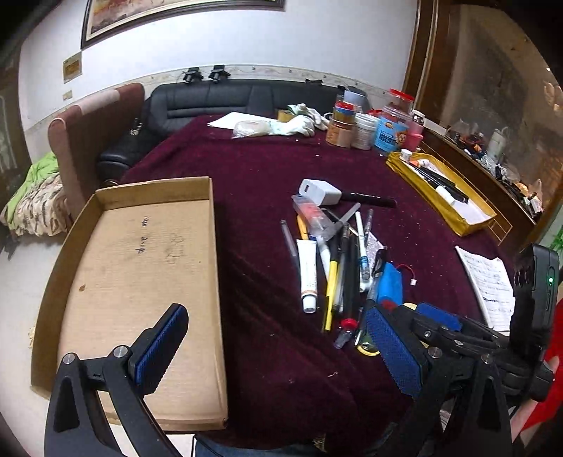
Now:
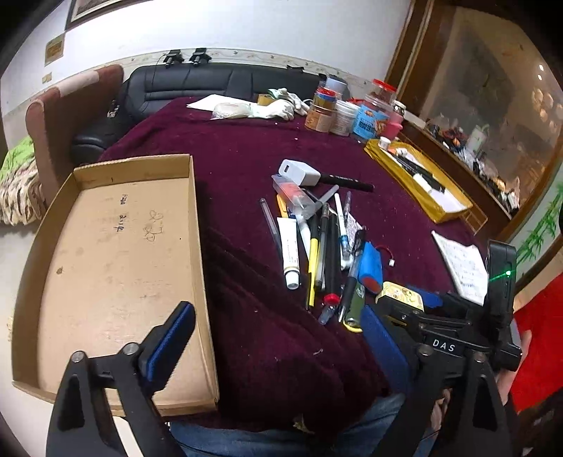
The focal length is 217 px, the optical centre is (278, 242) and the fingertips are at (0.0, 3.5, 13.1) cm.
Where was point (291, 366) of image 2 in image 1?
[304, 387]
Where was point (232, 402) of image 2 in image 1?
[246, 421]
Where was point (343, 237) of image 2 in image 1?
[362, 259]
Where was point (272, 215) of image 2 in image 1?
[292, 237]
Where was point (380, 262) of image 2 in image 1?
[401, 283]
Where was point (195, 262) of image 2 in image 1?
[212, 284]
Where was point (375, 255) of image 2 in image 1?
[396, 276]
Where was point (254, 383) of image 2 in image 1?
[267, 402]
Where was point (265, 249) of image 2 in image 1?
[283, 272]
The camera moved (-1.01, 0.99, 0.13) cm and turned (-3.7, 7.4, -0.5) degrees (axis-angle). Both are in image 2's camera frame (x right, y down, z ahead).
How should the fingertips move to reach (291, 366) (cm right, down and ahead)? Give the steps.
Match in image 1: (304, 387)
Lens distortion: too large to triangulate
Depth by eye ≈ 16.0 cm
Right of the camera ≈ 1.1 cm
Down from the camera ≈ 10.4 cm
From the fingertips = (right, down, depth) − fingertips = (1.1, 10.4, 16.0) − (0.0, 3.5, 13.1) = (1.1, 6.9, 2.9) cm
Is that point where the fingertips would close? no
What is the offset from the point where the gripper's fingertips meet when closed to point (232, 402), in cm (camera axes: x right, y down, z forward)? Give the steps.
Match in image 1: (246, 421)
Lens distortion: too large to triangulate
Depth by eye ≈ 13.2 cm
Right of the camera ≈ -3.6 cm
Down from the camera ≈ 12.4 cm
From the fingertips = (right, down, depth) − fingertips = (-3.6, 12.4, 13.2) − (0.0, 3.5, 13.1) = (-3.6, 8.9, 0.1) cm
Is that point where the fingertips would close? no
